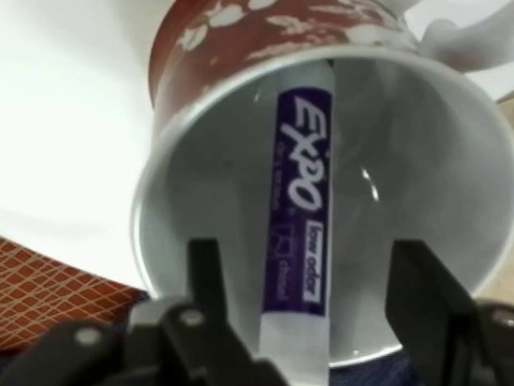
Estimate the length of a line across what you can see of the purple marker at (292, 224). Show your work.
Physical span ≈ 1.5 cm
Endpoints: (268, 224), (329, 225)
Apparent span = √((329 − 268)² + (225 − 224)²) = 61 px
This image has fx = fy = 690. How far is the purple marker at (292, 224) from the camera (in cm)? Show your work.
Depth = focal length × physical span / apparent span = 690 × 1.5 / 61 = 17.0 cm
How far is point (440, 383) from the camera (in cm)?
14.0
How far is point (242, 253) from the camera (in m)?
0.202
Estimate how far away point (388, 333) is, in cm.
19.1
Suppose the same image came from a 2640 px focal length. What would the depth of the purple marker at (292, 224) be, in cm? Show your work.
Depth = focal length × physical span / apparent span = 2640 × 1.5 / 61 = 64.9 cm
